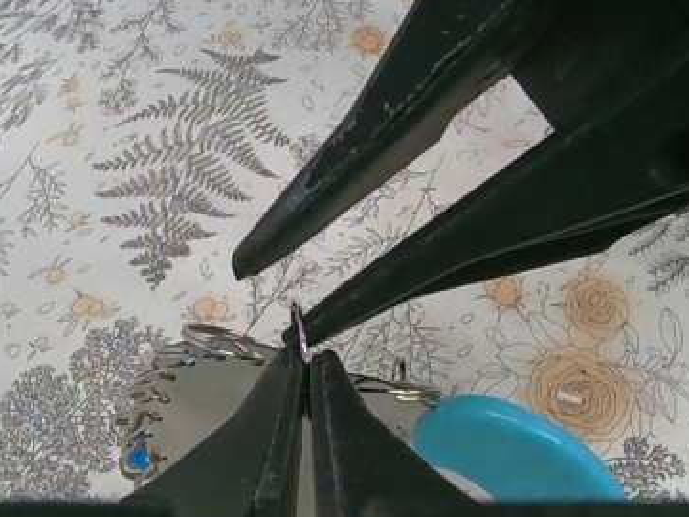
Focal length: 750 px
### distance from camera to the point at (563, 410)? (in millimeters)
Approx. 295 millimeters

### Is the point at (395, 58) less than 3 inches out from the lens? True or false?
False

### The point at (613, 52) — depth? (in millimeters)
Approx. 116 millimeters

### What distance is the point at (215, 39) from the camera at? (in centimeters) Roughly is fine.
Approx. 43 centimeters

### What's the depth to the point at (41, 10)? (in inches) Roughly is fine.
Approx. 18 inches

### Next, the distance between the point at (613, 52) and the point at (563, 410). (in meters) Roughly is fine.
Approx. 0.21 meters

